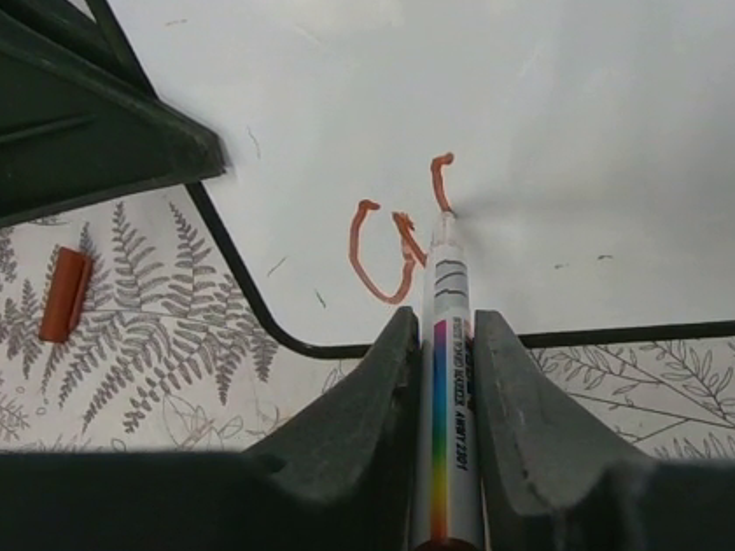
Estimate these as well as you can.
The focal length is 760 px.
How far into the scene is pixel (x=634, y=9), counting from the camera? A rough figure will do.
~0.16 m.
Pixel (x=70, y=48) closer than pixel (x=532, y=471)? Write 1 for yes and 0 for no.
0
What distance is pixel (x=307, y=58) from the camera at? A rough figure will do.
~0.20 m.
